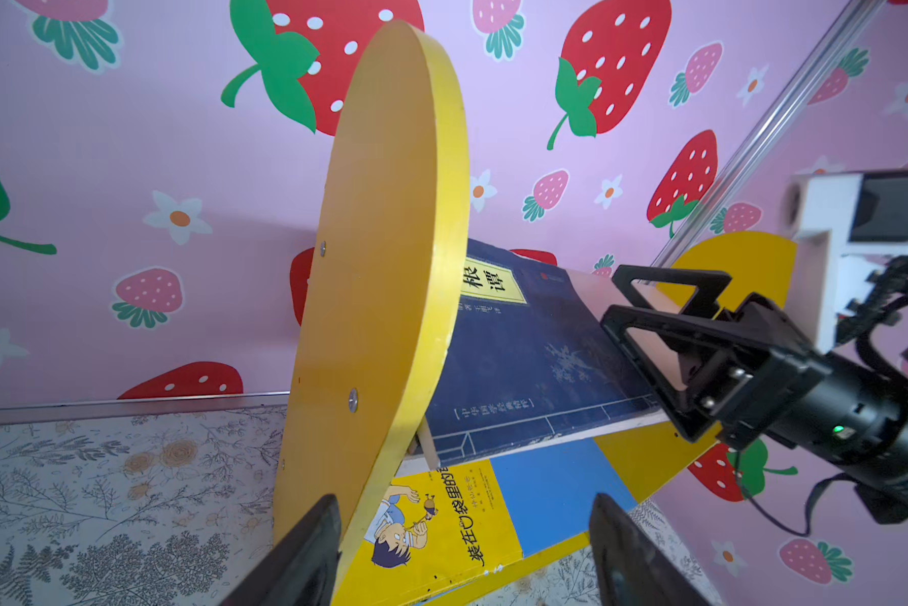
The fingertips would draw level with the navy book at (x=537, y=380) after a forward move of 9.3 cm.
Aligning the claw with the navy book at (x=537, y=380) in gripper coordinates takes 4.1 cm right and 2.8 cm down.
